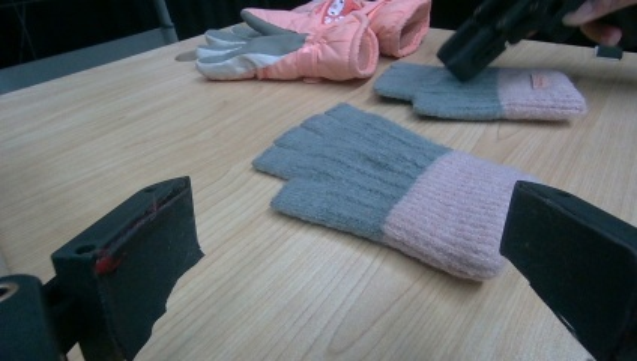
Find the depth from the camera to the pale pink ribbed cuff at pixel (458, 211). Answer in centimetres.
15.0

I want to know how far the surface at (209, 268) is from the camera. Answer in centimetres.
15.9

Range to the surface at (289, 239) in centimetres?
17.0

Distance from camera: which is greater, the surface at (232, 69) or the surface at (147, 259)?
surface at (232, 69)

